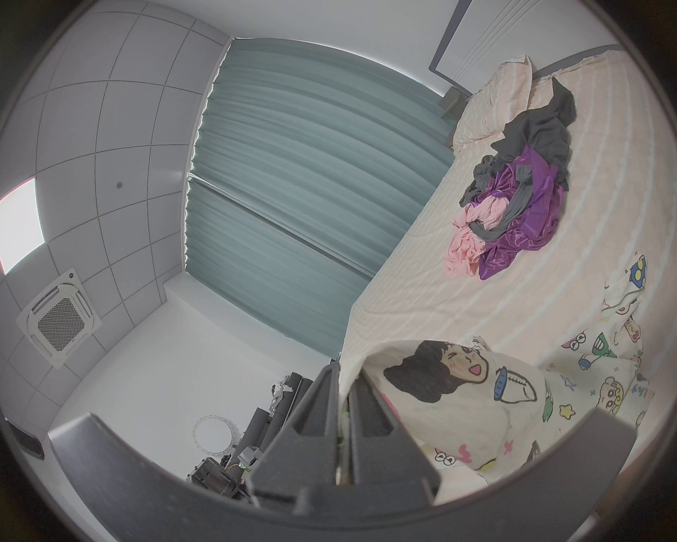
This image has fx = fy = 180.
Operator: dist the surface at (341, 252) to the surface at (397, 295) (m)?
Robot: Best guess: 1.010 metres.
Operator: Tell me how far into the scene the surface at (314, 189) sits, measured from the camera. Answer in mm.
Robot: Close to 1593 millimetres.
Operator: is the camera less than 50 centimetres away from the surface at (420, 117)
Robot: no
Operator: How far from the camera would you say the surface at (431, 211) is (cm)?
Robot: 100.3 centimetres from the camera.
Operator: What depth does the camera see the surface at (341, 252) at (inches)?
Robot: Maybe 71.9 inches.
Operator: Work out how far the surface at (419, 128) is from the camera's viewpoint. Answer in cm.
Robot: It's about 120.4 centimetres away.
